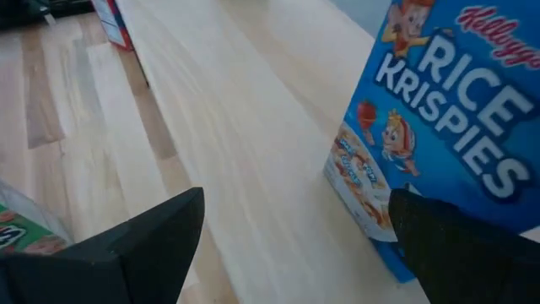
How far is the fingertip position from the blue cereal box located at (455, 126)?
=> 0.059 m
